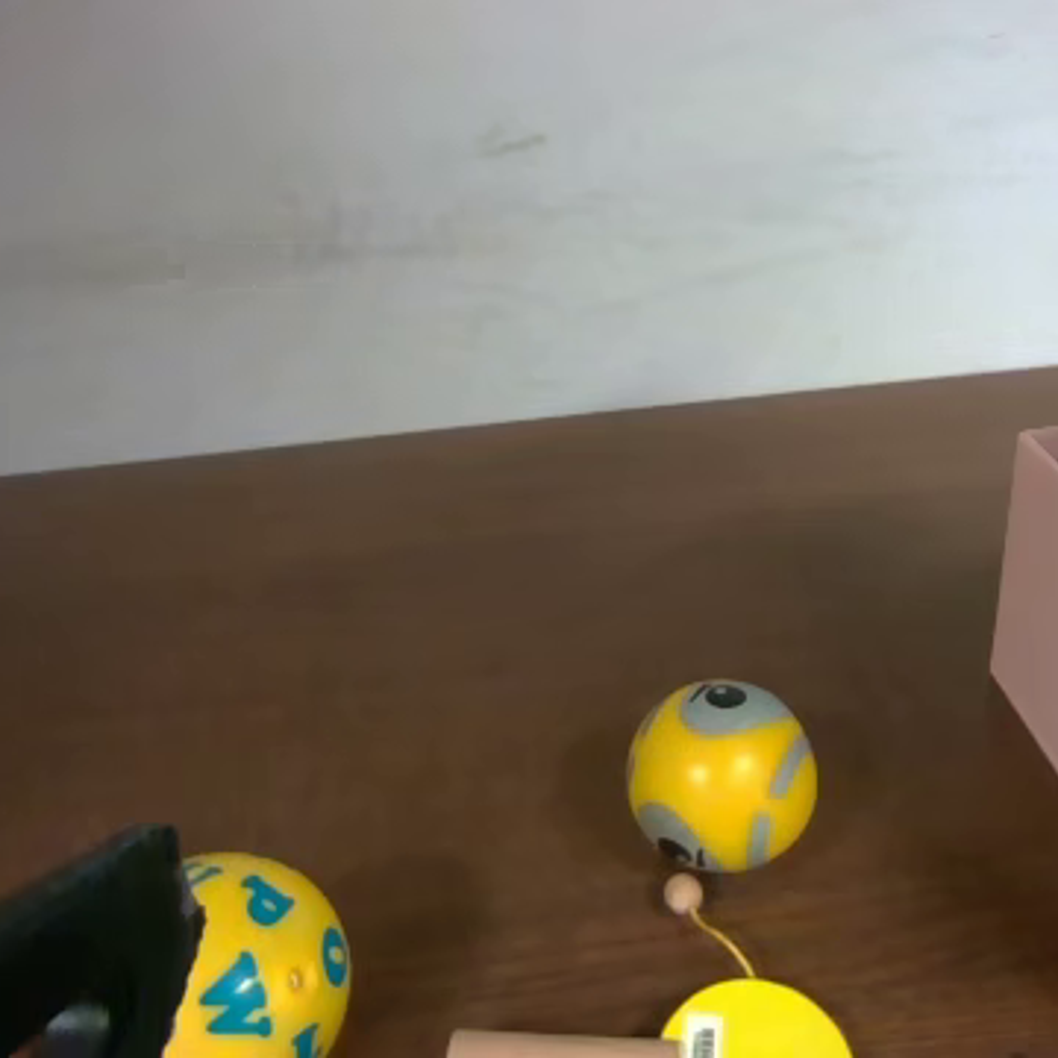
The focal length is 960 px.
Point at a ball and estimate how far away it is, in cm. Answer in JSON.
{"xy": [721, 762], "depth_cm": 27.0}
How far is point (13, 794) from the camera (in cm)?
36.1
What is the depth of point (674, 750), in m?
0.276
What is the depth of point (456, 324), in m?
0.591
